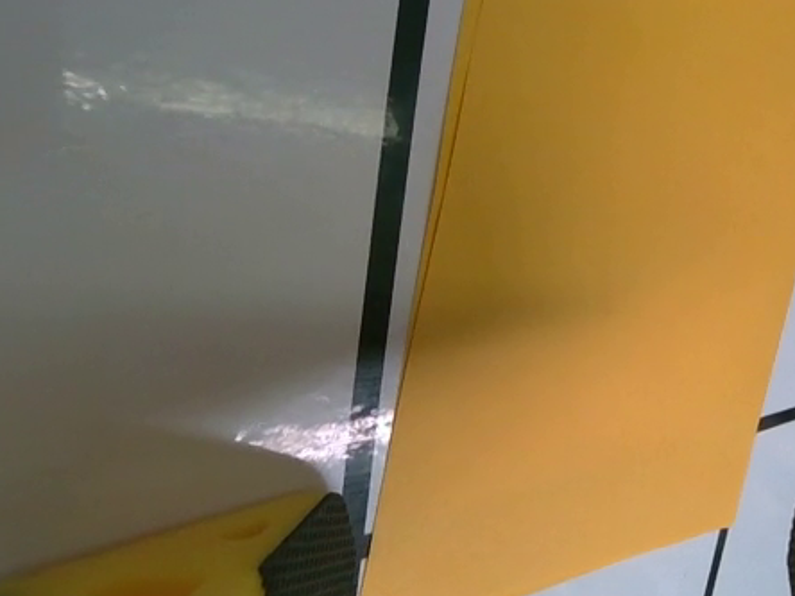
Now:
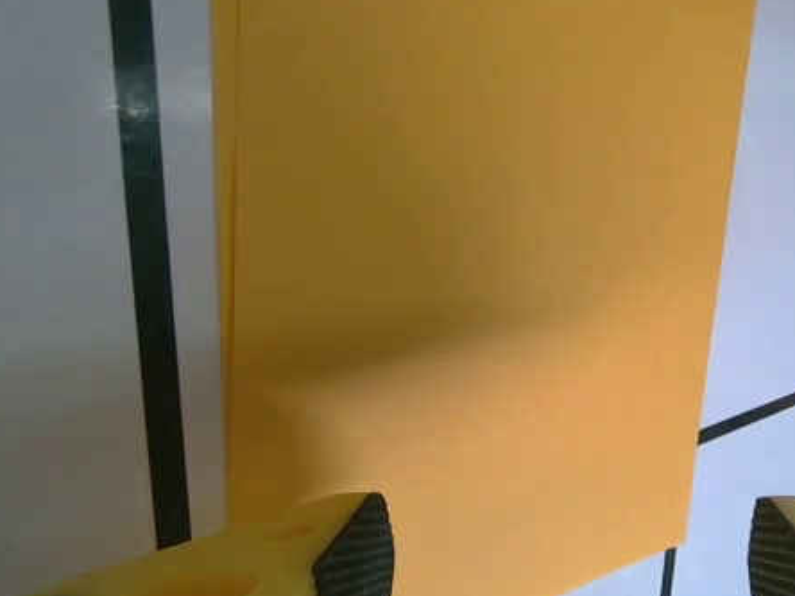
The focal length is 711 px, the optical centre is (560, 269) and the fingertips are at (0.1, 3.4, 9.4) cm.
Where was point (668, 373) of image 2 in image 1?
[744, 361]
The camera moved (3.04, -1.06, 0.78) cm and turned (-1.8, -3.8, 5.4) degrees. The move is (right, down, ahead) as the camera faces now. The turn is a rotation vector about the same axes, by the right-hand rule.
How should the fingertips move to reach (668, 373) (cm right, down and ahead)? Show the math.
Match in image 1: (744, 361)
Lens distortion: small
Without the rotation = (744, 361) rotated by (1.8, 3.8, -5.4) degrees = (802, 320)
Parallax in x = 802 − 668 = 134 px
Pixels from centre = 802 − 560 = 242 px
Depth = (focal length × move right − pixels from centre × move ahead) / parallax = (711 × 3.04 − 242 × 0.78) / 134 = (2161.44 − 188.76) / 134 = 1972.68 / 134 = 14.7 cm
Right of the camera = (x − centre x) × depth / focal length = (668 − 560) × 14.7 / 711 = 2.2 cm
Down from the camera = (y − centre y) × depth / focal length = (373 − 269) × 14.7 / 711 = 2.2 cm
Offset = (right, down, depth) − fingertips = (2.2, 2.2, 14.7) − (0.1, 3.4, 9.4) = (2.1, -1.2, 5.3) cm
Would the fingertips close on that exact spot? no
